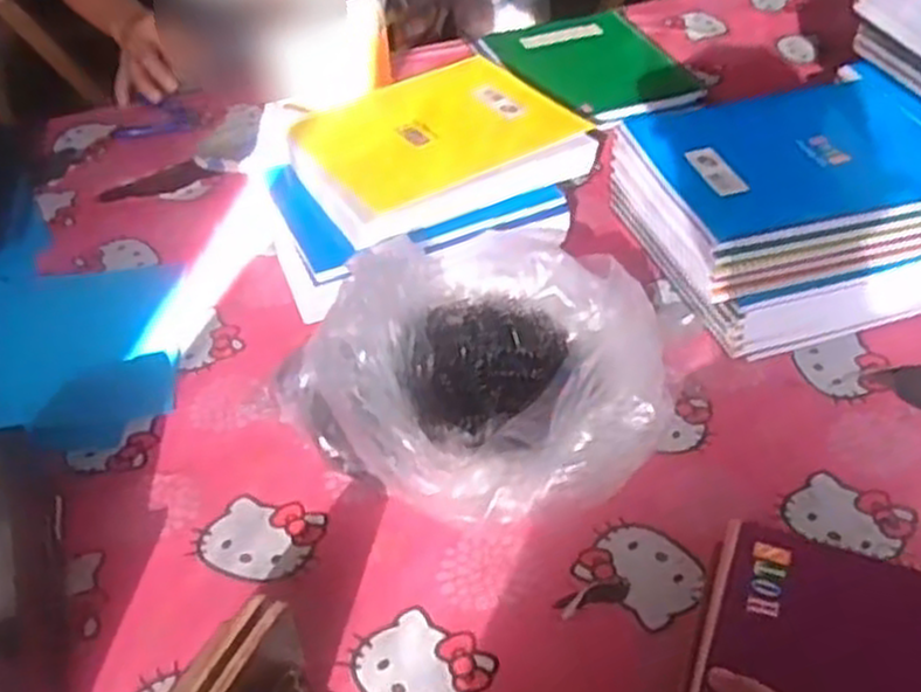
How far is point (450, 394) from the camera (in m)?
0.673
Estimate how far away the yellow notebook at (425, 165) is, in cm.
91.6
